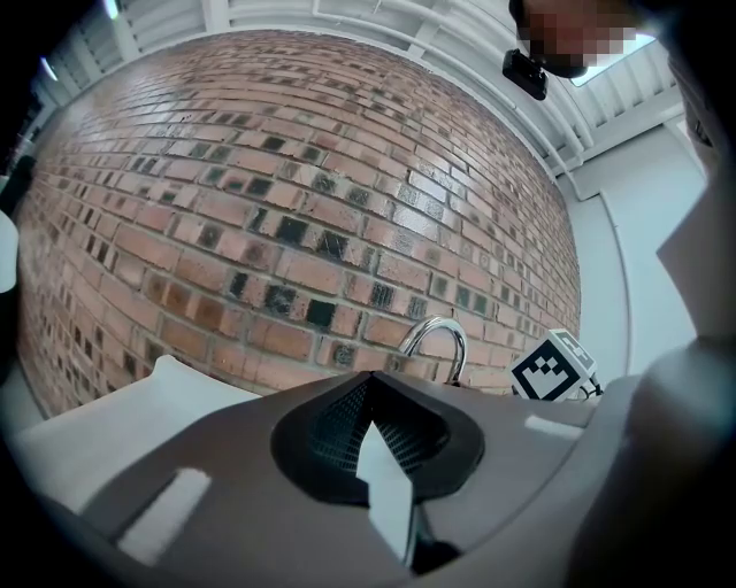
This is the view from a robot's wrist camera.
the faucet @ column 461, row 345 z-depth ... 275 millimeters
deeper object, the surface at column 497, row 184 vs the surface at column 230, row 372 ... the surface at column 497, row 184
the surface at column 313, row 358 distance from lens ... 278 millimeters
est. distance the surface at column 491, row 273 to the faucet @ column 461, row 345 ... 277 millimeters
